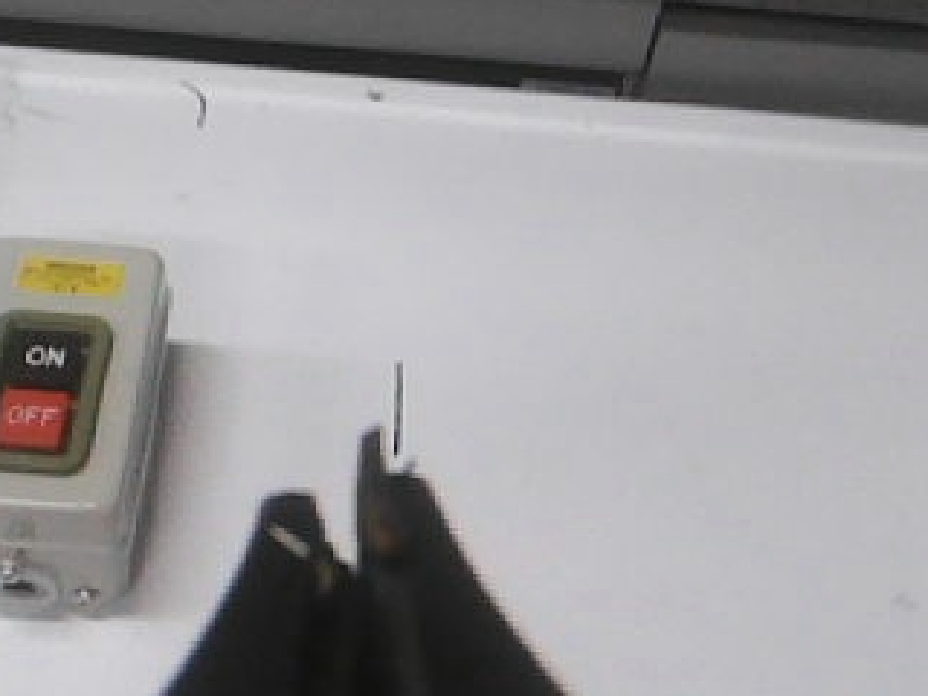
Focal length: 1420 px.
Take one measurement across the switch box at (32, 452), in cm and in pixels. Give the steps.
Real size ≈ 10.5 cm
Endpoints: (11, 611), (62, 243)
Size in pixels = √((62 − 11)² + (611 − 243)²) = 372 px
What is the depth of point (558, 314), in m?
0.49
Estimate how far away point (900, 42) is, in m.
0.55
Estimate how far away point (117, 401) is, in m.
0.38
